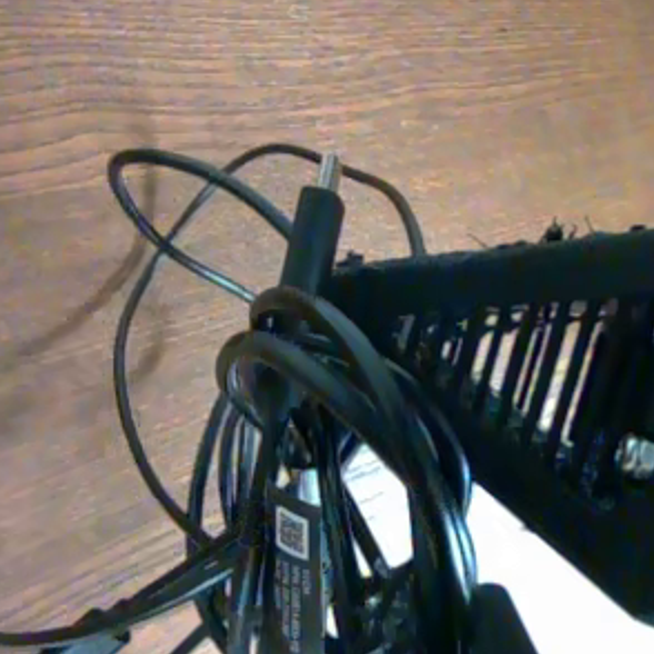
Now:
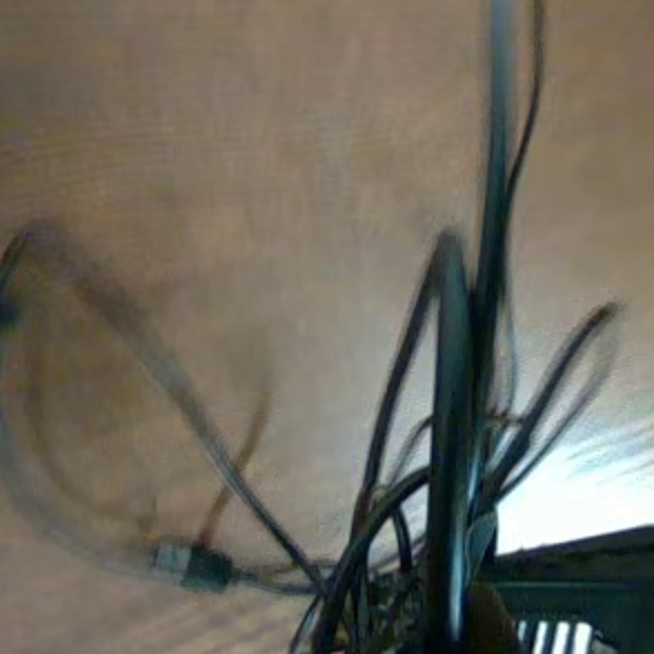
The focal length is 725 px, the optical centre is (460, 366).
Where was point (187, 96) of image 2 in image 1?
[151, 9]
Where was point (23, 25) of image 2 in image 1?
out of view
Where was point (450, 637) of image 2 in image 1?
on the gripper
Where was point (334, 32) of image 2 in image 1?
out of view
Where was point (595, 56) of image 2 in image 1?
[523, 11]
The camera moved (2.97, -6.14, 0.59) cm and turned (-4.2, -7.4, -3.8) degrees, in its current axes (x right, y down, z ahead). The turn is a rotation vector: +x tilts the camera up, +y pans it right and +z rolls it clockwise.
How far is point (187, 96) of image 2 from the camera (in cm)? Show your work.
In image 1: (151, 9)
Lens distortion: small
Without the rotation = (151, 9) rotated by (4.2, 7.4, 3.8) degrees = (272, -59)
Shift in y = -59 − 96 = -155 px
Pixels from centre = -59 − 366 = -425 px
Depth = (focal length × move down − pixels from centre × move ahead) / shift = (725 × (-6.14) − (-425) × 0.59) / (-155) = (-4451.5 − (-250.75)) / (-155) = -4200.75 / (-155) = 27.1 cm
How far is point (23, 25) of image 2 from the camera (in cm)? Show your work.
In image 1: out of view, so can't triangulate
Depth ≈ 24.1 cm
